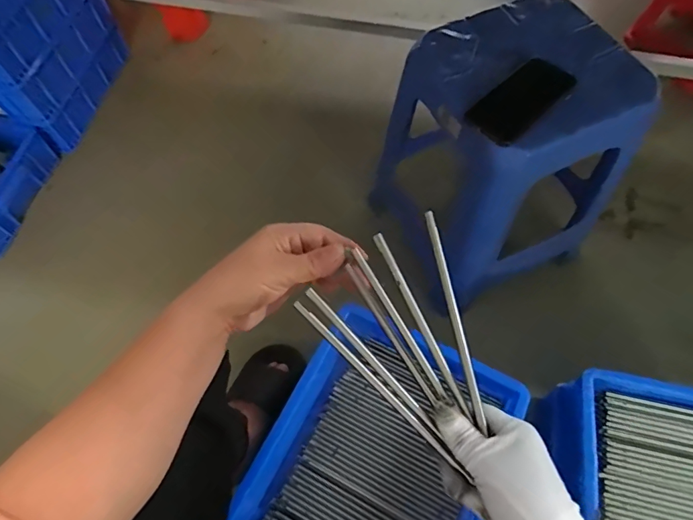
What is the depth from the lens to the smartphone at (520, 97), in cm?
60.5
